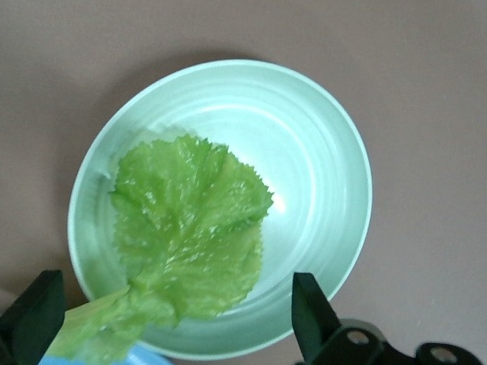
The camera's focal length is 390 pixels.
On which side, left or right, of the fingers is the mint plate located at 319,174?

right

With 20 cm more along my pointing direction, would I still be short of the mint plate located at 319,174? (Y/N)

N

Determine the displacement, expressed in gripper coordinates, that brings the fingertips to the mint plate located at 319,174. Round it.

right by 9 cm, up by 3 cm and forward by 11 cm

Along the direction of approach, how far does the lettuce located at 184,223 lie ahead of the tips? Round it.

8 cm

